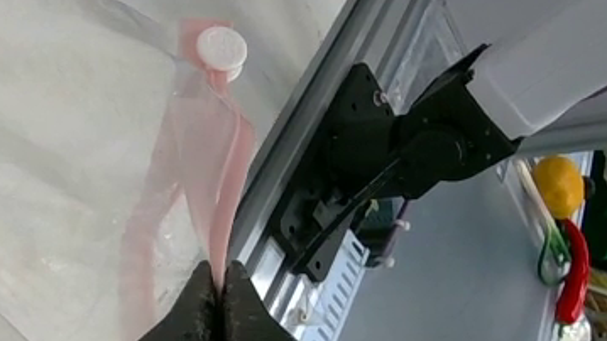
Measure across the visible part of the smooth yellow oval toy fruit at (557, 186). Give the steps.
True size ~ 5.9 cm
Edges: (541, 195), (580, 176)
Apparent size = sqrt((580 - 541)**2 + (195 - 176)**2) = 43 px
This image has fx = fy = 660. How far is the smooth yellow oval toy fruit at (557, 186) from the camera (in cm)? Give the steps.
Distance = focal length * true size / apparent size = 660 * 5.9 / 43 = 90.6 cm
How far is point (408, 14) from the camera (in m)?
0.68
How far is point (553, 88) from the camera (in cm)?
41.3
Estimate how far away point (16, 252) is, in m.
0.34
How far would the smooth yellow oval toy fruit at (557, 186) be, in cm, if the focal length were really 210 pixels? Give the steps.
Distance = focal length * true size / apparent size = 210 * 5.9 / 43 = 28.8 cm
